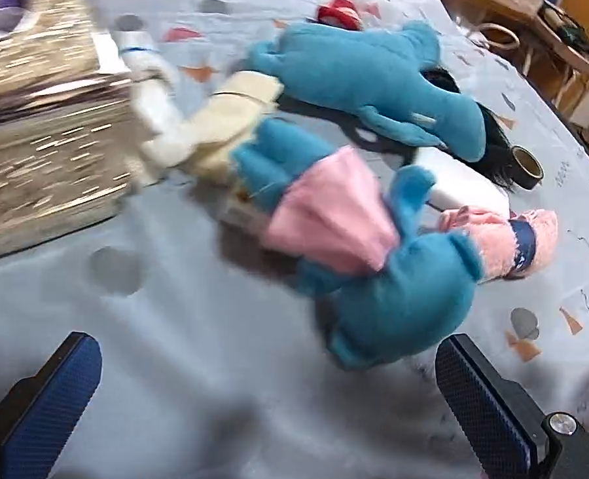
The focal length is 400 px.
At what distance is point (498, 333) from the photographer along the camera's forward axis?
251mm

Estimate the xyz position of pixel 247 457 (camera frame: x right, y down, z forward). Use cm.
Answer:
(-2.0, 10.0, 16.4)

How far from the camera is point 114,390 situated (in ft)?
0.532

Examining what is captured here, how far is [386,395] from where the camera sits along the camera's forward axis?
20.4 cm

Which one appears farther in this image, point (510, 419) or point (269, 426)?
point (269, 426)

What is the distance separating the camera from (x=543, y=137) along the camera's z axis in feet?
1.538

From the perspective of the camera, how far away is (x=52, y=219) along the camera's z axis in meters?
0.175

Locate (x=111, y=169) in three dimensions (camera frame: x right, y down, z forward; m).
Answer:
(-0.088, -0.033, 0.178)

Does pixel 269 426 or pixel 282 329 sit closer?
pixel 269 426

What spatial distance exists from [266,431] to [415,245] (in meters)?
0.114

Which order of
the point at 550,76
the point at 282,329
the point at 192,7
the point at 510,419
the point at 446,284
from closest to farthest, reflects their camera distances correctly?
1. the point at 510,419
2. the point at 446,284
3. the point at 282,329
4. the point at 192,7
5. the point at 550,76

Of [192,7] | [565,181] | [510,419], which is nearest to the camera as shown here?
[510,419]

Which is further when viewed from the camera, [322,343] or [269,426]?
[322,343]

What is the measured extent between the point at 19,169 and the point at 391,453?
0.729 feet

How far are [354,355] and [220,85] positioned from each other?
234 millimetres

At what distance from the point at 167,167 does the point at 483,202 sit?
0.796 ft

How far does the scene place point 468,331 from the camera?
24.5 cm

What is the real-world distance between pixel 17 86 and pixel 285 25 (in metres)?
0.338

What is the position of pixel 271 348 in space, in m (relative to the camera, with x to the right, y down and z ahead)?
(-0.011, 0.056, 0.201)

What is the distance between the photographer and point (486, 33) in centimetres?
100.8

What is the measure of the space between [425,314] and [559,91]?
6.595 ft

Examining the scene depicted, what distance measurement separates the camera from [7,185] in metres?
0.141

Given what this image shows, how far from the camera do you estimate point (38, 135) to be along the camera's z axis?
0.134 meters
